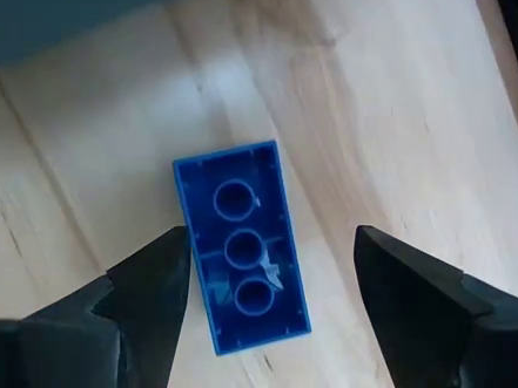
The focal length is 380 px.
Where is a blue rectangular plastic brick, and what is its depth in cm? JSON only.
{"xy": [228, 181], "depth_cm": 11.6}
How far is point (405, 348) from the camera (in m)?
0.078
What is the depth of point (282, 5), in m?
0.134
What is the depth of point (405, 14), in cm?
13.8
